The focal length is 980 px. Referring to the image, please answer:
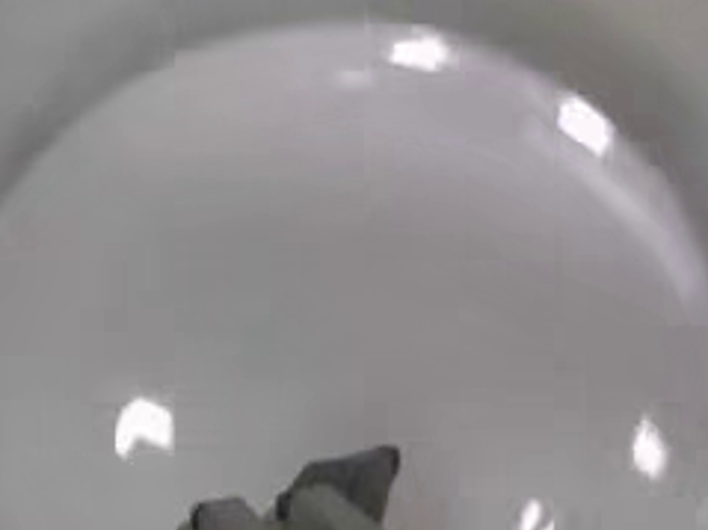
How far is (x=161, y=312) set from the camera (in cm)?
41.5

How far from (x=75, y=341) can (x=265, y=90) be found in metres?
0.123

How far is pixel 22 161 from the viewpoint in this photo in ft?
1.403

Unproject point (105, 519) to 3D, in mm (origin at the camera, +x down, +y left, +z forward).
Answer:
(100, 95, 413)

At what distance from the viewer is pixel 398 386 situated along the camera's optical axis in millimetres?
414

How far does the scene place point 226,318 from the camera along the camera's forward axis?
16.34 inches

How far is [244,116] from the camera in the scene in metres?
0.404

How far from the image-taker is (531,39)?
422mm

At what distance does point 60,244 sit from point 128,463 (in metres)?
0.090

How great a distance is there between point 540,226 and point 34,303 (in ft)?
0.657

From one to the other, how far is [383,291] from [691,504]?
158 mm

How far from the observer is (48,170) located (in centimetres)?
39.9

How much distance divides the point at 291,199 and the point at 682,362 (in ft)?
0.579

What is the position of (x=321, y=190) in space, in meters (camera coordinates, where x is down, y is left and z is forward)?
(-0.030, 0.012, 0.413)

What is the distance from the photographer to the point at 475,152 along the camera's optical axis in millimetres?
407

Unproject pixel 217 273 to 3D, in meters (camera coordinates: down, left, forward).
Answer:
(0.004, 0.052, 0.415)

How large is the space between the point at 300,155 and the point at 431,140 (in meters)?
0.053

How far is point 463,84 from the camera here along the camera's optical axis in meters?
0.399
